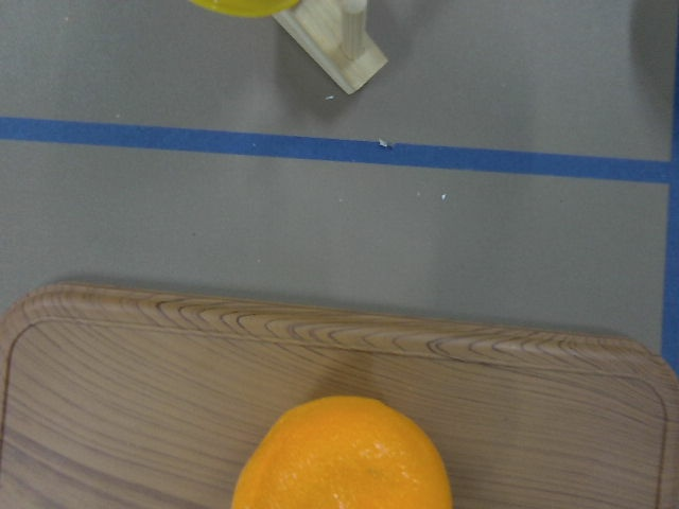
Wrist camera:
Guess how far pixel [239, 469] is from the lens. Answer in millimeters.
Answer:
~206 mm
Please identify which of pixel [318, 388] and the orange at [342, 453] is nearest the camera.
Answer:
the orange at [342, 453]
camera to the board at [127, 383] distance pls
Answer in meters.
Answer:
~0.205 m
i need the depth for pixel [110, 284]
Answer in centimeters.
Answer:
~21.8 cm
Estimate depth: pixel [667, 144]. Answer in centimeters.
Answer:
~22.2 cm
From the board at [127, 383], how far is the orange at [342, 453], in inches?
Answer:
~3.9 in
